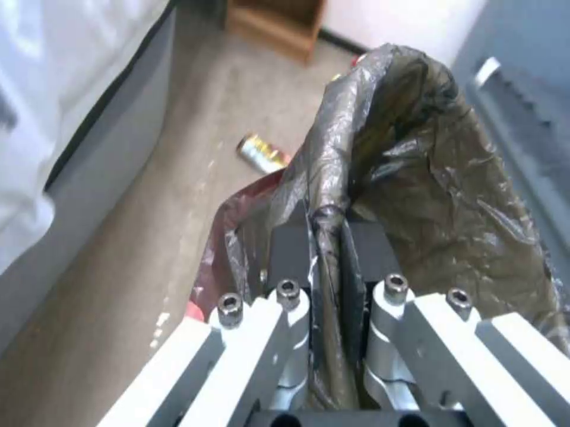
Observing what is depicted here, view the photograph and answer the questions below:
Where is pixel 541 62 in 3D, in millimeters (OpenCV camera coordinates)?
(1187, -522, 1308)

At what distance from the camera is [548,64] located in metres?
1.307

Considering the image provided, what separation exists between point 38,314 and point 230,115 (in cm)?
63.9

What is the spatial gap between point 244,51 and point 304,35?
0.990 ft

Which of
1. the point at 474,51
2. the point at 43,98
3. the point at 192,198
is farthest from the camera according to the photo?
the point at 474,51

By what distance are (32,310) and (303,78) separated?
42.33 inches

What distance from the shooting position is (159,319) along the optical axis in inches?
21.80

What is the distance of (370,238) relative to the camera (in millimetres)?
109

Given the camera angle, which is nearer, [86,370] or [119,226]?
[86,370]

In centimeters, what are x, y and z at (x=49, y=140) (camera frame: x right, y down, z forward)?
(-24.3, -5.8, 29.7)

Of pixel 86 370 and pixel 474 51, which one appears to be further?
pixel 474 51

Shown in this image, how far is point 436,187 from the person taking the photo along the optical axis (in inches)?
8.21

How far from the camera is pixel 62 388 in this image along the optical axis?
443 mm

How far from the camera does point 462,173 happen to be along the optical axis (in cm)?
20.4

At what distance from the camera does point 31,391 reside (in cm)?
43.0

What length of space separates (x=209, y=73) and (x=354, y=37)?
85.5 cm

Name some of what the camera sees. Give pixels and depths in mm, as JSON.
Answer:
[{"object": "black bag", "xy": [416, 172], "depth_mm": 208}]

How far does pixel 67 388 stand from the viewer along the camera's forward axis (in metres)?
0.446
